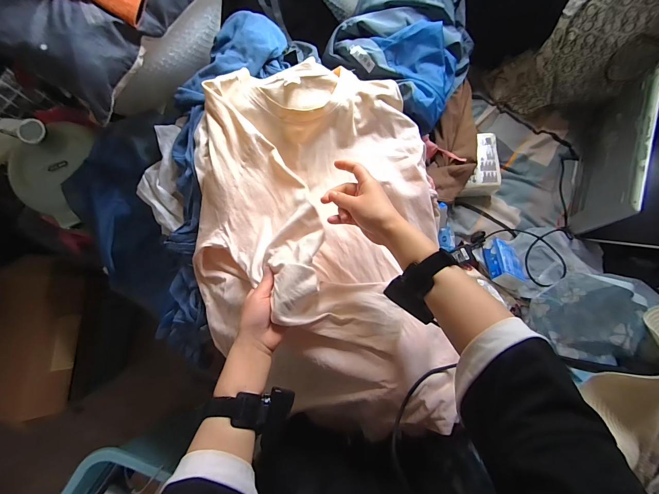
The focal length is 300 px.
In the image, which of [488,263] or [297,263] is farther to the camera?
[488,263]

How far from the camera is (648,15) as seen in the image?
55.4 cm

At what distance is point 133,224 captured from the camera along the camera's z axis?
0.60 m

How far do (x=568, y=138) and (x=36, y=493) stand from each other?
6.611 feet

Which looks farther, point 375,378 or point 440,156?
point 440,156

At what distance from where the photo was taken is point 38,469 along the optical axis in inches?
40.76

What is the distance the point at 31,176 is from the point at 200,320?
0.47 m

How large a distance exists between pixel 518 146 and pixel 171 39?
2.547 feet

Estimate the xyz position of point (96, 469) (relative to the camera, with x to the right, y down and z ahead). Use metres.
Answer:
(-0.598, 0.570, 0.769)

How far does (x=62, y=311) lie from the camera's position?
0.79 meters

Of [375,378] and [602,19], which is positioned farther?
[602,19]

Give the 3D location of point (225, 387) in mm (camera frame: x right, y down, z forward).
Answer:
(-122, 166, 353)

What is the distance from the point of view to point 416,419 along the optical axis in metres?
0.42

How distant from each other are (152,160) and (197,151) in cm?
15.1

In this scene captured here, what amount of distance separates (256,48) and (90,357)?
93.7cm

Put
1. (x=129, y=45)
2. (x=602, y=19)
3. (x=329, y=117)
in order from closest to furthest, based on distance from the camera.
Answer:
1. (x=129, y=45)
2. (x=329, y=117)
3. (x=602, y=19)

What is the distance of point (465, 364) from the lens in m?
0.30

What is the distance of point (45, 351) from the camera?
29.81 inches

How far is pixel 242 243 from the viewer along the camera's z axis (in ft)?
1.63

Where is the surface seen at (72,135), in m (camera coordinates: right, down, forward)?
(-0.530, -0.231, 0.619)

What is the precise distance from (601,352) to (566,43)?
60.3 cm

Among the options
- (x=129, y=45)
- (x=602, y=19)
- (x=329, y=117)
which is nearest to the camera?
(x=129, y=45)

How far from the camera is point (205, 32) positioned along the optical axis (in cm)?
49.0
